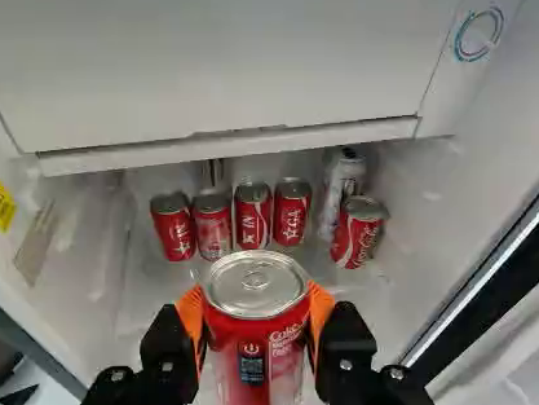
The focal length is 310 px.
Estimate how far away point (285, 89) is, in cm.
23.5
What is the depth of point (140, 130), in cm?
23.4
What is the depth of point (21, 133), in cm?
21.4
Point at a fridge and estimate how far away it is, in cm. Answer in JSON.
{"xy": [105, 73], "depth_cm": 19.8}
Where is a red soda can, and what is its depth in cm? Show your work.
Position in the image: (363, 215)
Edges: (344, 266), (369, 198)
Size in the image = √((369 - 344)² + (266 - 198)²) = 72 px
Real size ≈ 10.6 cm
Depth = focal length · real size / size in the image = 310 · 10.6 / 72 = 45.6 cm
